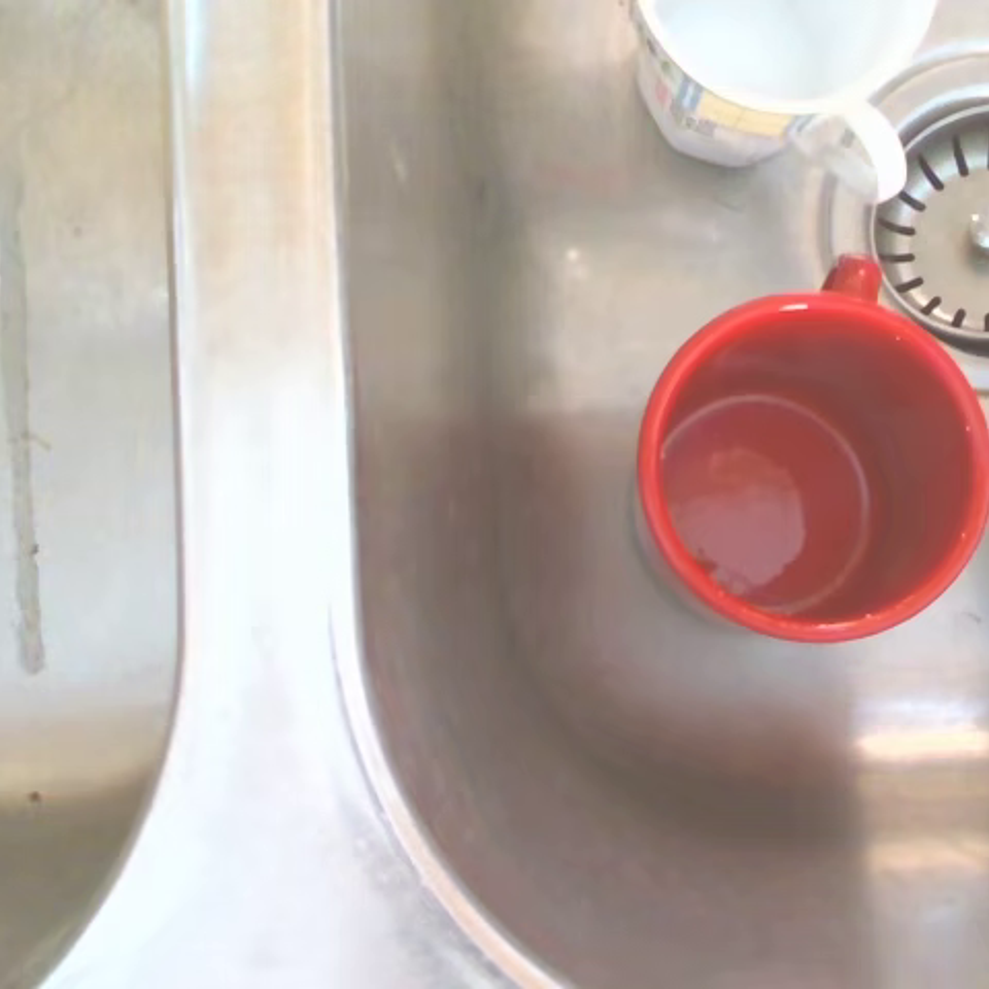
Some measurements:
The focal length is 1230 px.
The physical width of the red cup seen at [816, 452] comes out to 9.1 cm.
